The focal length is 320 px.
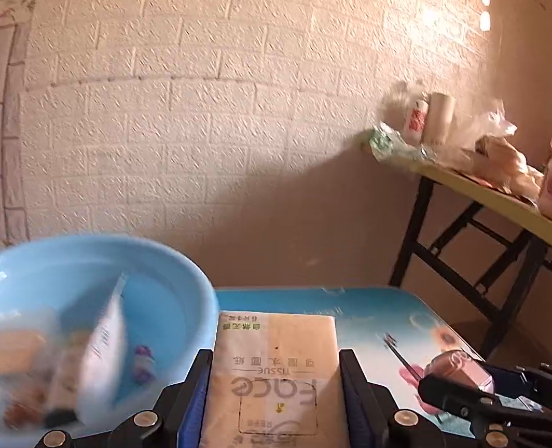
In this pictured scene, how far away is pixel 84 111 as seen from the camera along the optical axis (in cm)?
62.3

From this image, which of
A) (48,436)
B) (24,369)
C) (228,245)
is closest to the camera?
(48,436)

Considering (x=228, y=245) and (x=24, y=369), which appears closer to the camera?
(x=24, y=369)

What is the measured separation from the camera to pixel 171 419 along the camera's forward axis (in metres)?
0.070

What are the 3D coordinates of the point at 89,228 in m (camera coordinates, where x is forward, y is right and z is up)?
(0.724, -0.479, 0.005)

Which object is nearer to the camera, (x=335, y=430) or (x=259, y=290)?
(x=335, y=430)

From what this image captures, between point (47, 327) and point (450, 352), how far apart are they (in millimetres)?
328

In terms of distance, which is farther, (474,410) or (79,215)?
(79,215)

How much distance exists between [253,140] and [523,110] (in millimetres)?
1059

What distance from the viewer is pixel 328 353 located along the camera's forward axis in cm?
10.6

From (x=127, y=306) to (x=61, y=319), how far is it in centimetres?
8.1

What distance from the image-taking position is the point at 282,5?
0.644m

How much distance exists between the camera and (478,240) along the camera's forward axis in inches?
42.24

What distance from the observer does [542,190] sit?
0.390 meters

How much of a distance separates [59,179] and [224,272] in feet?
1.702

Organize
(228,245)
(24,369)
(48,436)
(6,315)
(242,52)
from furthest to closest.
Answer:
1. (228,245)
2. (242,52)
3. (6,315)
4. (24,369)
5. (48,436)

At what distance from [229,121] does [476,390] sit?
0.719 m

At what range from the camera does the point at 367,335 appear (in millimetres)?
352

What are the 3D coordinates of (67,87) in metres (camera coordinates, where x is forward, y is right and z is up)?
(0.588, -0.482, 0.346)

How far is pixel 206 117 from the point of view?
2.338 feet

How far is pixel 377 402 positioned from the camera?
0.078 meters

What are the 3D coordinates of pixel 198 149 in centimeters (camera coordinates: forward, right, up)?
(73.5, -18.2, 18.1)

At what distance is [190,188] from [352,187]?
0.432m
